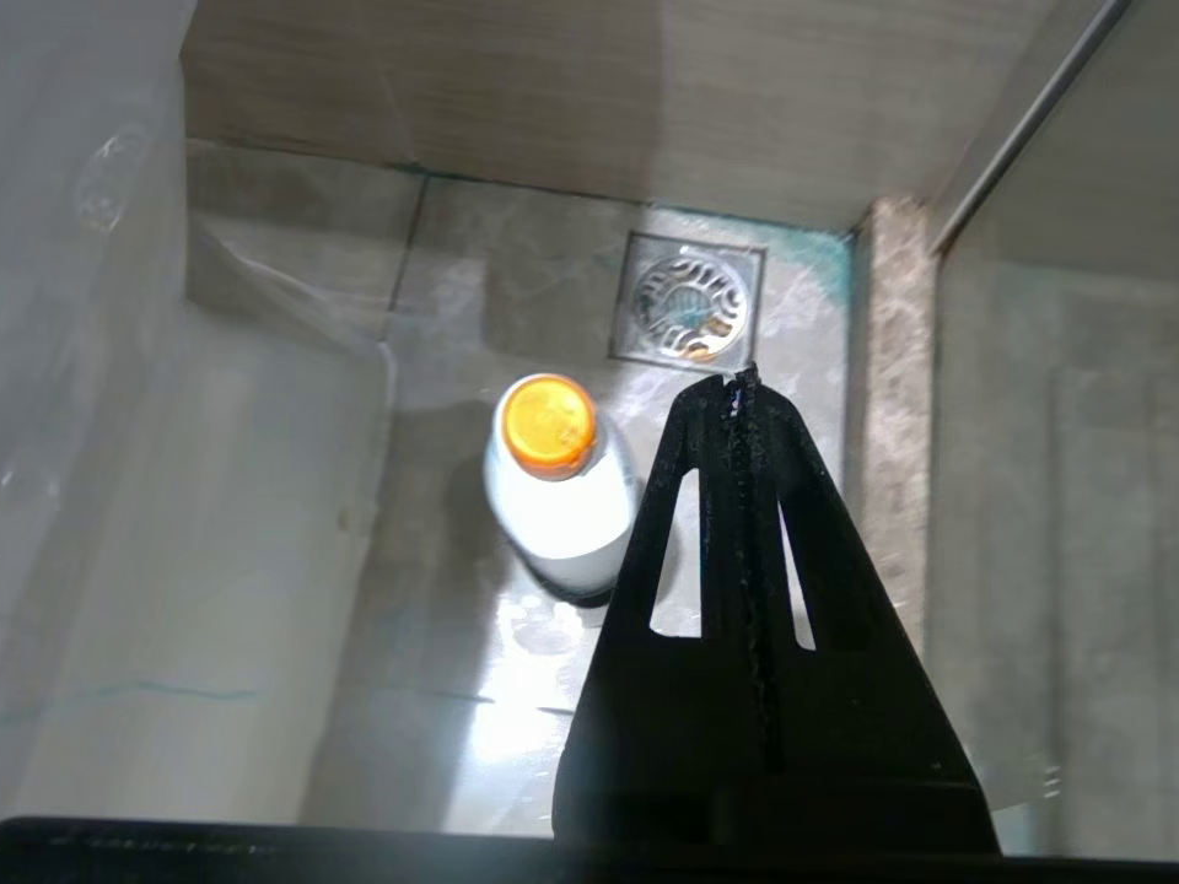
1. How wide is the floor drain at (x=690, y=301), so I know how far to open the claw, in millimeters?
approx. 104 millimeters
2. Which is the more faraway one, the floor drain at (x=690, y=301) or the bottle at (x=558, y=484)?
the floor drain
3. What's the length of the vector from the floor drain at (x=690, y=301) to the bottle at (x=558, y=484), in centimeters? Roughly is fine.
approx. 33 centimeters
